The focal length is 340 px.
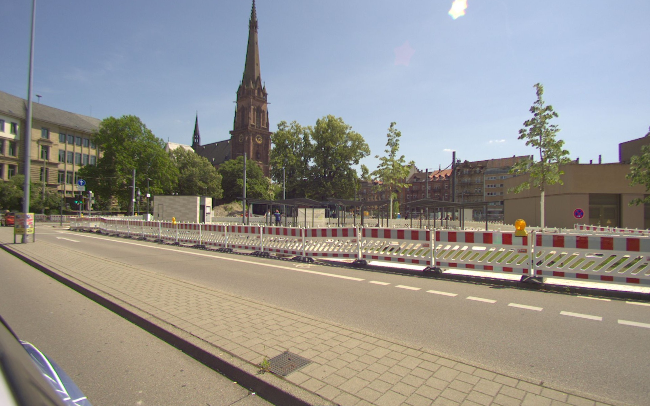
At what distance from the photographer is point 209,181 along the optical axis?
7833 cm

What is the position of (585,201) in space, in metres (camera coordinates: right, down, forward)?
(15.36, 0.00, 19.55)

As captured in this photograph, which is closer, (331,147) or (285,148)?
(331,147)

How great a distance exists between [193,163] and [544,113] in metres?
75.5

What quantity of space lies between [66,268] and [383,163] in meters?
12.4

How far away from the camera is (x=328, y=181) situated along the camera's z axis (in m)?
63.7

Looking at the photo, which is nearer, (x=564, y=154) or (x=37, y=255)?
(x=37, y=255)

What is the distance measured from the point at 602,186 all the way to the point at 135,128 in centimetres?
7442

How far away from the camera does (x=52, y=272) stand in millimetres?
7533

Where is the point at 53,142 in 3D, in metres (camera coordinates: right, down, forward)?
(-56.58, -12.18, 71.63)

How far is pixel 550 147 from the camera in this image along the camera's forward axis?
36.3ft

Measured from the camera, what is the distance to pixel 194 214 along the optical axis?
26.8m

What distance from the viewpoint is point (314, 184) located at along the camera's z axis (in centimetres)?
6416

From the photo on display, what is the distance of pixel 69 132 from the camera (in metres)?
75.4

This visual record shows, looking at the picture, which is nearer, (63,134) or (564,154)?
(564,154)

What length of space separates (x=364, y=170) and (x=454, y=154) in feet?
124

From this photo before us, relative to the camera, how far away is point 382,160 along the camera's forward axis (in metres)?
16.2

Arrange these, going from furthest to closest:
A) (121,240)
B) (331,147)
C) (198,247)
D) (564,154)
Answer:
(331,147), (121,240), (198,247), (564,154)

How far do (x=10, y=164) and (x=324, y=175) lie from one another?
60826 mm

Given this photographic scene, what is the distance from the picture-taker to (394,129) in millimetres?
16263

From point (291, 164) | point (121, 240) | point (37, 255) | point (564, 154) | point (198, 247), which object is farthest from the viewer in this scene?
point (291, 164)

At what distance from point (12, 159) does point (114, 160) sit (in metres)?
20.7

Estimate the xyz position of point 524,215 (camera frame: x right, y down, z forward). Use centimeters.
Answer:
(1522, 95, 2517)
